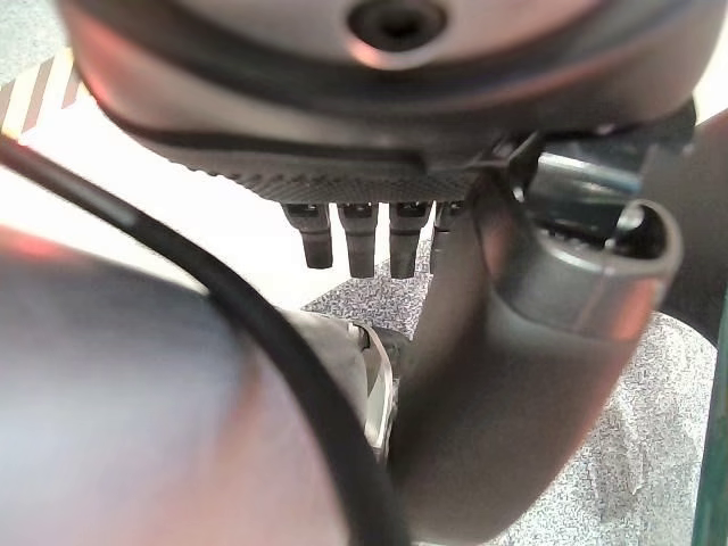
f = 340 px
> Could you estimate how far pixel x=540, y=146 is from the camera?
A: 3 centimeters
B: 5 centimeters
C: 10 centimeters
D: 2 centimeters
B
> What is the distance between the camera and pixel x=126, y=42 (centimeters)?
5 centimeters
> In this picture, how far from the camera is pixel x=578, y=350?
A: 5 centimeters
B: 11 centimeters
A
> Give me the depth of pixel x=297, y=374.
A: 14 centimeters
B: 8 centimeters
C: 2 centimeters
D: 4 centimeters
B
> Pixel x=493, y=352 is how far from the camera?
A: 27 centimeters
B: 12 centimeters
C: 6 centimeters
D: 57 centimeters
C
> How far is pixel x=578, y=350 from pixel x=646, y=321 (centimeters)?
1 centimeter
